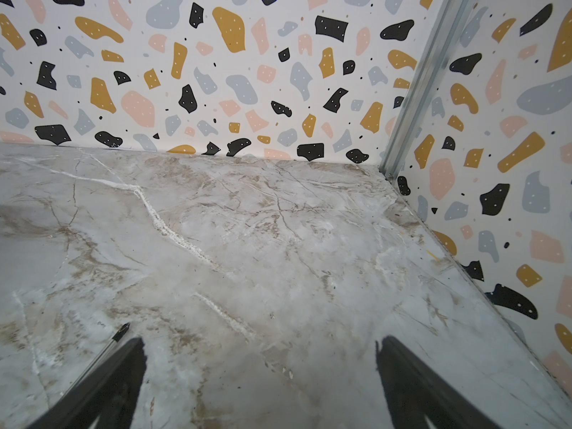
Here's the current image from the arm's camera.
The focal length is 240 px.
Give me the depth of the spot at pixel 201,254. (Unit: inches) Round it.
10 in from the camera.
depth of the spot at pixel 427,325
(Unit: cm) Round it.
I'd estimate 24 cm.
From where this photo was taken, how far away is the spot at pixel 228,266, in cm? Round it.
Approximately 25 cm.
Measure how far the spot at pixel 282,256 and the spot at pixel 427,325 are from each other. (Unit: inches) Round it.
~6 in
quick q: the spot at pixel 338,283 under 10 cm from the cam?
No.
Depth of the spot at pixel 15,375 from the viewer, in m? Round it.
Its depth is about 0.15 m.
